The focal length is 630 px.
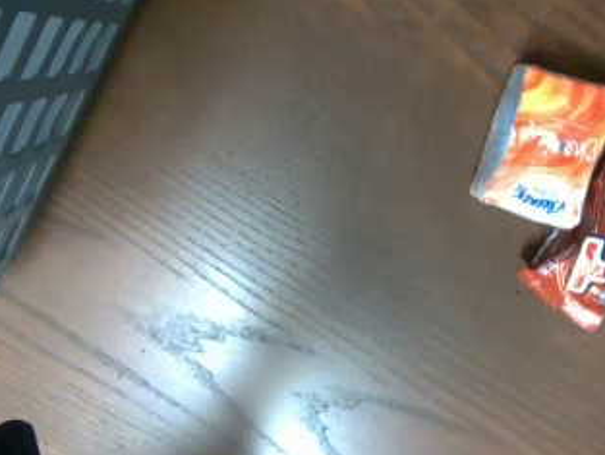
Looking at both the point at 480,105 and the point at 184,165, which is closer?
the point at 480,105

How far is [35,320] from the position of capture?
39.7cm

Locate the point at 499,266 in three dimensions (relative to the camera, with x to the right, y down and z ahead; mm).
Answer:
(113, 22, 355)

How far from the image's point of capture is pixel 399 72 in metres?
0.340

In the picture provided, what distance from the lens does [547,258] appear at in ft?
1.095

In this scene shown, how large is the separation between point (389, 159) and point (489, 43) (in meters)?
0.081

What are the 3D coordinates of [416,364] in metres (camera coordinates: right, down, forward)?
(0.069, 0.083, 0.373)

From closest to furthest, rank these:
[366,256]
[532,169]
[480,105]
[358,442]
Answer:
[532,169], [480,105], [366,256], [358,442]

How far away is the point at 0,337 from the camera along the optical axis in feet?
1.322

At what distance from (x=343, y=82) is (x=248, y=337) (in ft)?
0.528

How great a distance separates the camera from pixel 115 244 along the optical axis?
38.1 centimetres

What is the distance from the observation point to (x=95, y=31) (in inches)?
11.78

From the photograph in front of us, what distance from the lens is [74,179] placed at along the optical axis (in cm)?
37.5

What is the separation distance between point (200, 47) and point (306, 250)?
128 millimetres

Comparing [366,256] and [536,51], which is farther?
[366,256]

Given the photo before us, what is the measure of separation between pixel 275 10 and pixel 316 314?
17.3 cm

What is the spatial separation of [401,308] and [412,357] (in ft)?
0.102

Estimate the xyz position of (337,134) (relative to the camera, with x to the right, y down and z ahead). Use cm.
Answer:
(2.0, -5.2, 35.1)

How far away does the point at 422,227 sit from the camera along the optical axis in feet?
1.167

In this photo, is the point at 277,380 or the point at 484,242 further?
the point at 277,380

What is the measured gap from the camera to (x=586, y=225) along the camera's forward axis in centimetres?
31.9

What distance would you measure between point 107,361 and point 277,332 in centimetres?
11.0

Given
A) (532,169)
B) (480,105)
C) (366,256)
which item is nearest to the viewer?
(532,169)
